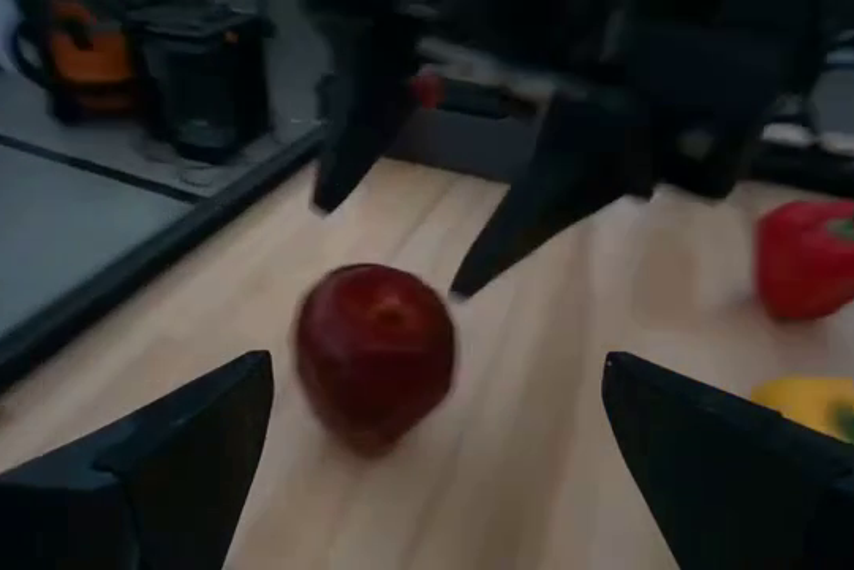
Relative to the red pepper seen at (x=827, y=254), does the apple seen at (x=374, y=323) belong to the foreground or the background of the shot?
the foreground
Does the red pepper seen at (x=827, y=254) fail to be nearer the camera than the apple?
yes
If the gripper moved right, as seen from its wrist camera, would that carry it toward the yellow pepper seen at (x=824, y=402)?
yes
